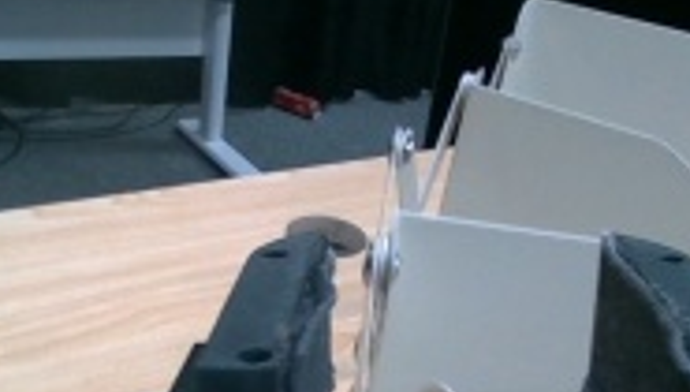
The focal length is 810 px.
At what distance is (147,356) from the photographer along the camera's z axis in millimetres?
363

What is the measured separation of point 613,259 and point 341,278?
35.1 cm

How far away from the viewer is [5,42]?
174.0 cm

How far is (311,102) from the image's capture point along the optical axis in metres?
2.343

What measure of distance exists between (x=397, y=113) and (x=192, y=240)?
2077 millimetres

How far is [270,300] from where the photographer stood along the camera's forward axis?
0.298ft

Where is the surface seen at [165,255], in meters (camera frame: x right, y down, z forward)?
(-0.095, 0.033, 0.439)

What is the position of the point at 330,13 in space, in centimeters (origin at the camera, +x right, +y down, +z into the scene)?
(-3.7, -50.0, 228.1)

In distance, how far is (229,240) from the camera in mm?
465

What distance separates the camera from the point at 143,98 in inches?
85.24

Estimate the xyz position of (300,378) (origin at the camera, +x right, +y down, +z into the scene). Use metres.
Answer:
(-0.005, 0.019, 0.085)

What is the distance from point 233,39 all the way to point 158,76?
8.73 inches

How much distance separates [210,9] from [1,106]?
0.584 metres

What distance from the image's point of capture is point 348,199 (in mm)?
536

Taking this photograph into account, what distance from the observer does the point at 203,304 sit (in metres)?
0.405

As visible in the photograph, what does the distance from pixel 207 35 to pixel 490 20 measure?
0.732m

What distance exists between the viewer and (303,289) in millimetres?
96
